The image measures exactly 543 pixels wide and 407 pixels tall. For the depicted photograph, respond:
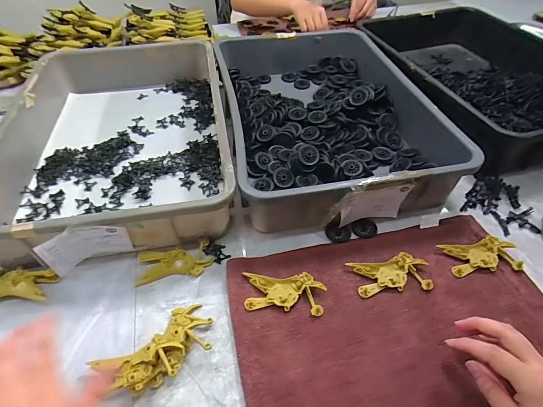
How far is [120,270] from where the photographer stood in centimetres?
46.4

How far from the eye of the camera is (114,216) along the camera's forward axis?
419 mm

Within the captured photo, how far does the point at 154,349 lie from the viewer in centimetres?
36.1

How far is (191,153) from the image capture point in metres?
0.621

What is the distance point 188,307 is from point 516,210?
529mm

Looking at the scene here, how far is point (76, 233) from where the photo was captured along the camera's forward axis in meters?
0.410

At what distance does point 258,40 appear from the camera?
76.3 cm

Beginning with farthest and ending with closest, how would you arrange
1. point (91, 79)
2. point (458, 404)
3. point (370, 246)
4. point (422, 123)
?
point (91, 79) → point (422, 123) → point (370, 246) → point (458, 404)

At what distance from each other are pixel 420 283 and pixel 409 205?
0.130m

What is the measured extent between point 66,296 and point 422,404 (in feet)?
1.467

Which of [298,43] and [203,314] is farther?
[298,43]

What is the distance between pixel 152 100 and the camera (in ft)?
2.481

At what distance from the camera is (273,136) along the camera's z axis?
0.617m

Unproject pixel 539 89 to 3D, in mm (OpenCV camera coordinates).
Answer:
(558, -238, 692)

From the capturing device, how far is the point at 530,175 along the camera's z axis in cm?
59.0

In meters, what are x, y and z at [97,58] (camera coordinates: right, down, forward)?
(-0.394, -0.328, 0.750)

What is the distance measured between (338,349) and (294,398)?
0.240ft

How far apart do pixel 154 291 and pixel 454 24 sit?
0.985m

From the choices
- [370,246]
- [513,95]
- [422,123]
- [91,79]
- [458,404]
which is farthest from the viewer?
[91,79]

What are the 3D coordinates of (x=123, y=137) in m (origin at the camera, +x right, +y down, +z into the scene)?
(-0.290, -0.129, 0.649)

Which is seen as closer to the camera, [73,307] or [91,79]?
[73,307]

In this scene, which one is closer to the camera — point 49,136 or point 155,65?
point 49,136

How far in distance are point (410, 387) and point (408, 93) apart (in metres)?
0.487
